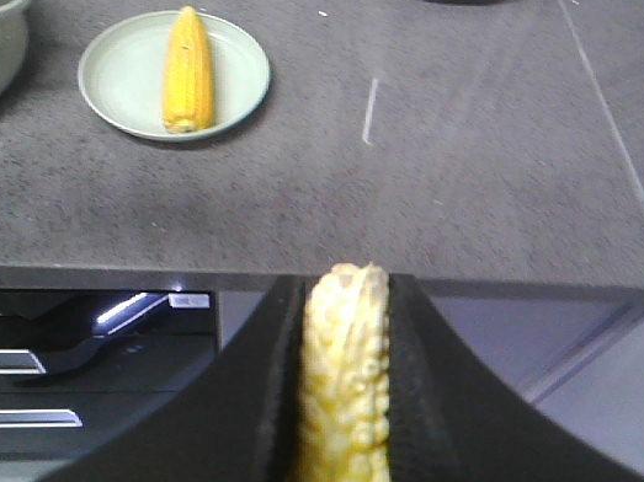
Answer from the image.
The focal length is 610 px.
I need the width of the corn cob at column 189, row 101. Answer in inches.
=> 2 in
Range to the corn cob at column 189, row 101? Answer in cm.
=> 62 cm
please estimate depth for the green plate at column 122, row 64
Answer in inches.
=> 26 in
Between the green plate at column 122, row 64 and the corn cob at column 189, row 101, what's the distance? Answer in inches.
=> 4 in
